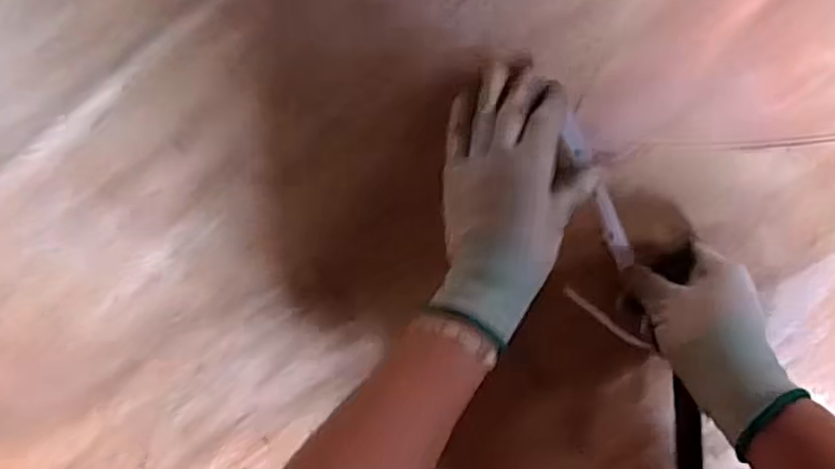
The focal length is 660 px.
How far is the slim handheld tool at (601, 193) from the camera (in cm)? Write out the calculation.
Edges: (564, 124), (628, 269)
Real span across the line of sight: about 11.4 cm
Apparent span = sqrt((628 - 564)^2 + (269 - 124)^2) = 158 px
Distance = focal length * real span / apparent span = 660 * 11.4 / 158 = 47.6 cm
